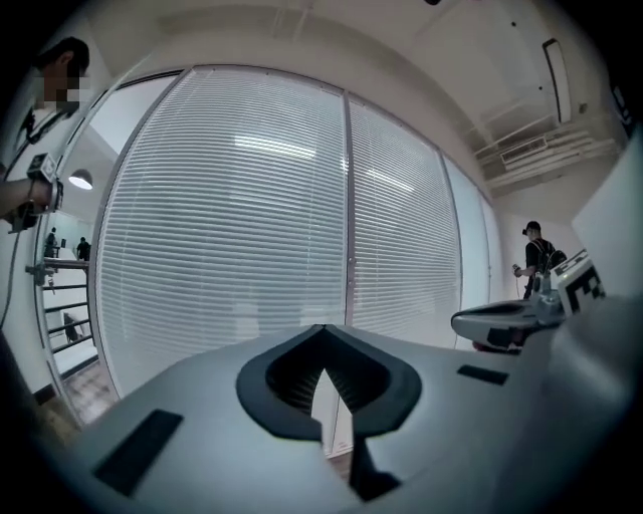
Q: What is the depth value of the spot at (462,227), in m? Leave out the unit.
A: 1.016
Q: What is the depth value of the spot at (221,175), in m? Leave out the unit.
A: 0.467
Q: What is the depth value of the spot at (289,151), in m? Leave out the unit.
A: 0.565
